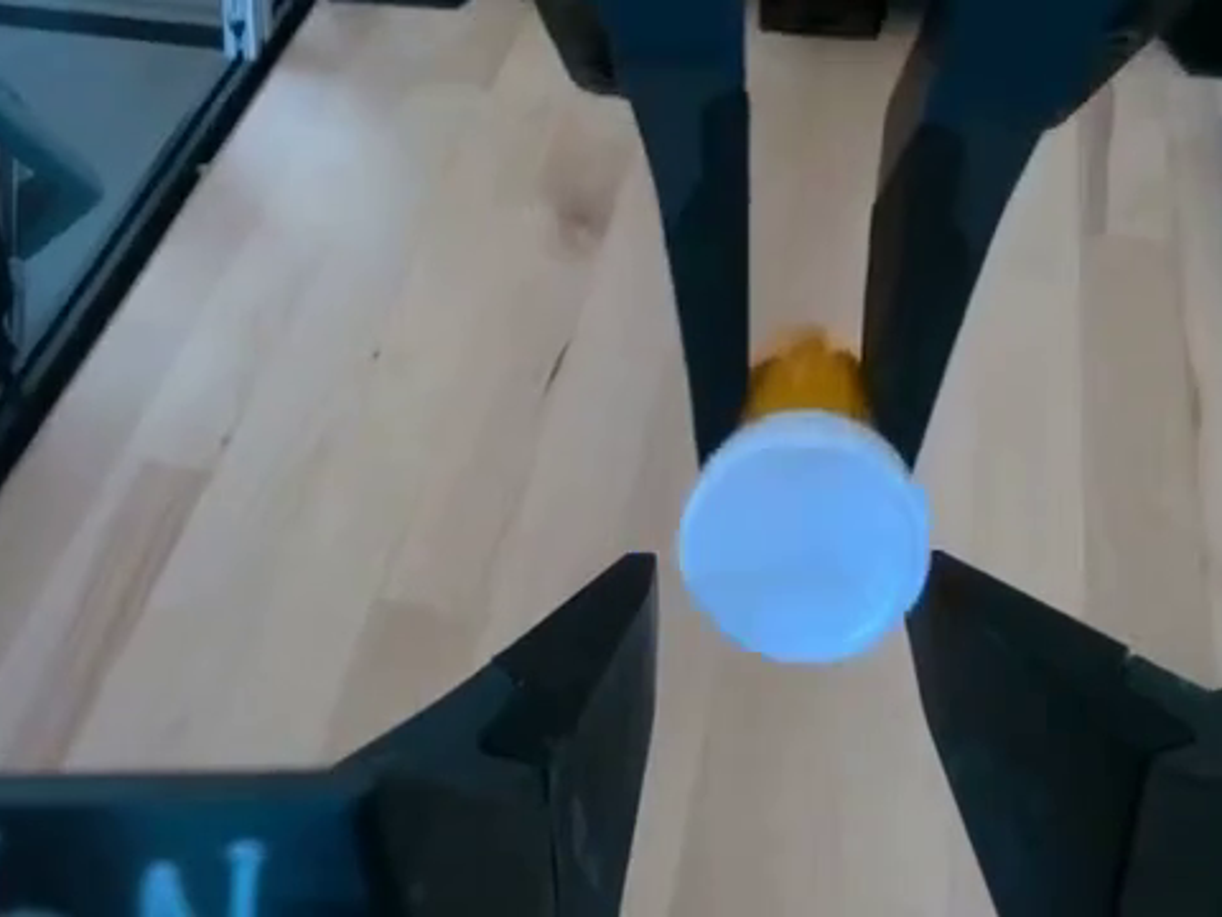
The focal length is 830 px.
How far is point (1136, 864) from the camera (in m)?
0.06
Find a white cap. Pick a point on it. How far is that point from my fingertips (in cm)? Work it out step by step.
Where the fingertips would meet: at (793, 597), depth ~ 10.9 cm
White cap: at (803, 548), depth ~ 8.4 cm
Ahead = object depth - fingertip depth = 8.4 - 10.9 = -2.5 cm
Right of the fingertips ~ -0.1 cm
Down from the fingertips ~ -0.9 cm
Total distance = sqrt(ahead**2 + right**2 + down**2) = sqrt((-2.5)**2 + (-0.1)**2 + (-0.9)**2) = 2.7 cm
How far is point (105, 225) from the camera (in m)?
0.43
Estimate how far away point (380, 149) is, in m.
0.46
